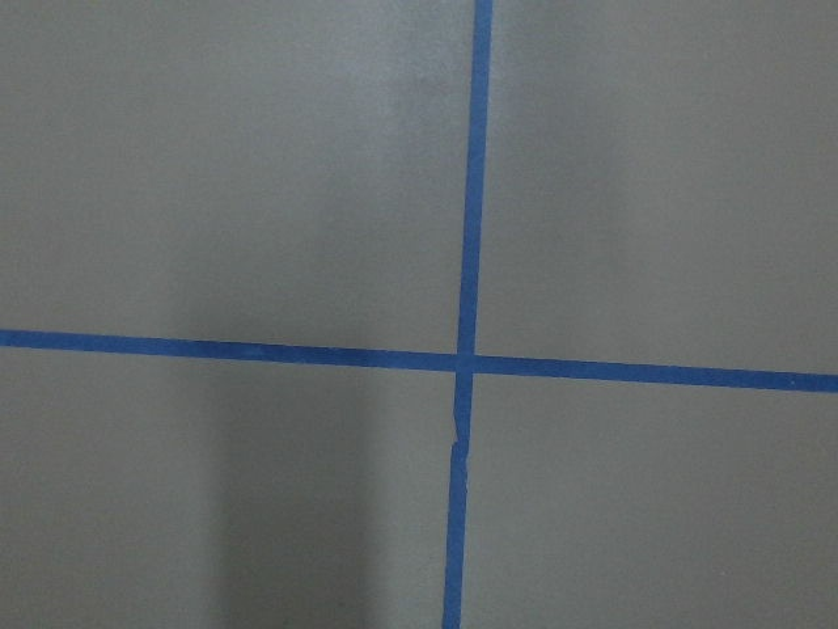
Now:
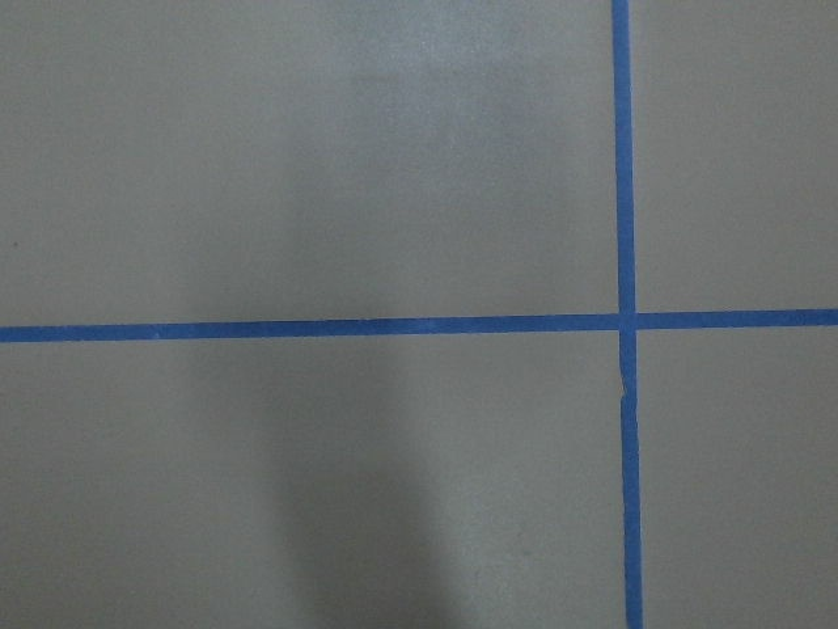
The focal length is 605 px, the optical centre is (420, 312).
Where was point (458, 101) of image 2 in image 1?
[305, 114]
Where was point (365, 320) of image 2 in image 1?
[187, 341]
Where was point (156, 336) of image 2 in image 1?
out of view
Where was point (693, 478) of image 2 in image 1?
[521, 536]
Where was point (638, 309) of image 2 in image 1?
[476, 351]
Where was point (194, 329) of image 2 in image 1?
[4, 337]
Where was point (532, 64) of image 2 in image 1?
[385, 82]
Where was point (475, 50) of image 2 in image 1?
[327, 62]
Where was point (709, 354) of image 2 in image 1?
[547, 405]
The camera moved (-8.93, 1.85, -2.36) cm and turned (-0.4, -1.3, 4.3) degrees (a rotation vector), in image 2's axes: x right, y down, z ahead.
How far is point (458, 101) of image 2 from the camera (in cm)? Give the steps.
Match in image 1: (305, 114)
Lens distortion: small
Corrected for the turn = (305, 114) rotated by (0.4, 1.3, -4.3) degrees = (304, 119)
Disparity in x = 304 - 458 = -154 px
Pixels from centre = 304 - 420 = -116 px
Depth = (focal length × move right - pixels from centre × move ahead) / disparity = (605 × (-8.93) - (-116) × (-2.36)) / (-154) = (-5402.65 - 273.76) / (-154) = -5676.41 / (-154) = 36.9 cm
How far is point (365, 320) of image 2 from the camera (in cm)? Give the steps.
Match in image 1: (187, 341)
Lens distortion: small
Corrected for the turn = (187, 341) rotated by (0.4, 1.3, -4.3) degrees = (205, 353)
Disparity in x = 205 - 365 = -160 px
Pixels from centre = 205 - 420 = -215 px
Depth = (focal length × move right - pixels from centre × move ahead) / disparity = (605 × (-8.93) - (-215) × (-2.36)) / (-160) = (-5402.65 - 507.4) / (-160) = -5910.05 / (-160) = 36.9 cm
